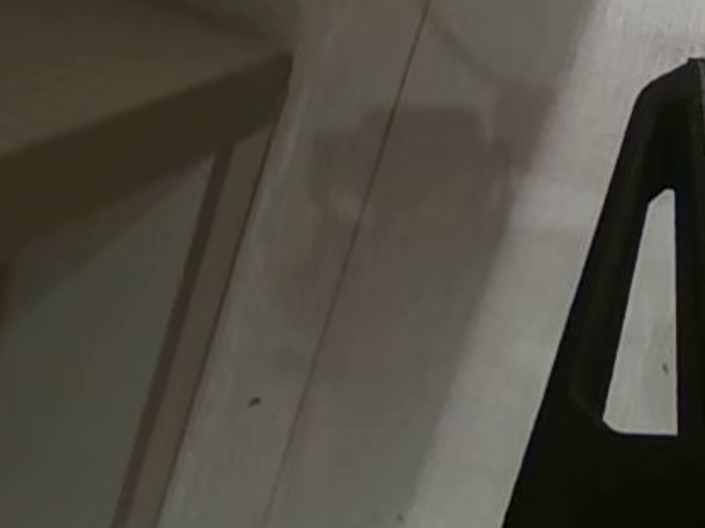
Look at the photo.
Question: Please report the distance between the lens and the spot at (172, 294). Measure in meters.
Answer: I'd say 0.50 meters.

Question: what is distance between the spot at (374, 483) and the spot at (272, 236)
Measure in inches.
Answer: Approximately 5 inches.

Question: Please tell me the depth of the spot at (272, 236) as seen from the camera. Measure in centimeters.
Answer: Around 56 centimeters.

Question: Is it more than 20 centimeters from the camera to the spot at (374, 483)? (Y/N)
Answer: Y

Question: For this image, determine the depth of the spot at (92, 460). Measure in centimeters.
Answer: Its depth is about 54 centimeters.

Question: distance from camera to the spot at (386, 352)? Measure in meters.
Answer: 0.56 meters.

